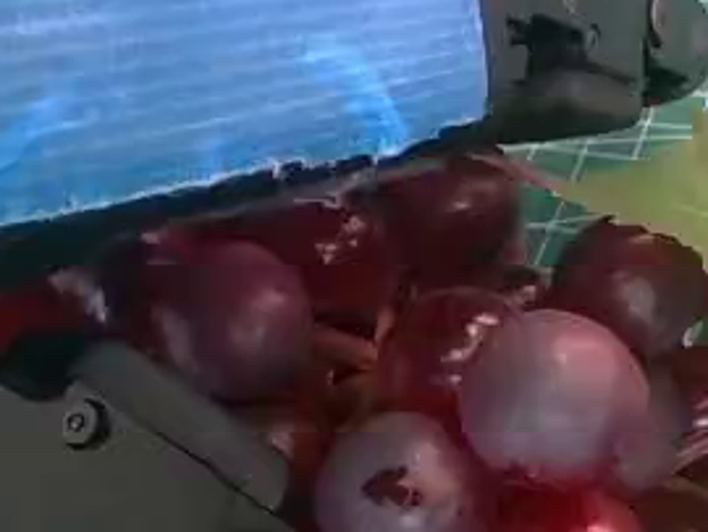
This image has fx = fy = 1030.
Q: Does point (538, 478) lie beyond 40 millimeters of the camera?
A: Yes.
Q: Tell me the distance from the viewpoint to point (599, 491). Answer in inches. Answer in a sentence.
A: Point (599, 491) has a depth from the camera of 4.1 inches.
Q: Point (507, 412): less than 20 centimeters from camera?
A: Yes.
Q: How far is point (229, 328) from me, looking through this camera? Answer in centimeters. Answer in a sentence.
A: The distance from the camera to point (229, 328) is 10.8 centimeters.
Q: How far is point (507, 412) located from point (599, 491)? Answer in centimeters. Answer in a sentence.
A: The direct distance between point (507, 412) and point (599, 491) works out to 1.4 centimeters.
